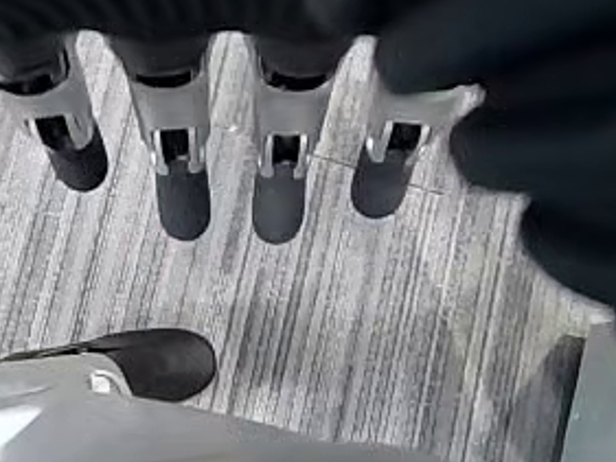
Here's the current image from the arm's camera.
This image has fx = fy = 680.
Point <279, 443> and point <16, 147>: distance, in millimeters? 410
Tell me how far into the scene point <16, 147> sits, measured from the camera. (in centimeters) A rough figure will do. 49
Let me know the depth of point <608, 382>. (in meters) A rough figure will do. 0.54
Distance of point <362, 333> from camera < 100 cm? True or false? True
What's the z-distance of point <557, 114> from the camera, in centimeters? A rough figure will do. 7
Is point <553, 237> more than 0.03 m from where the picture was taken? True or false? True
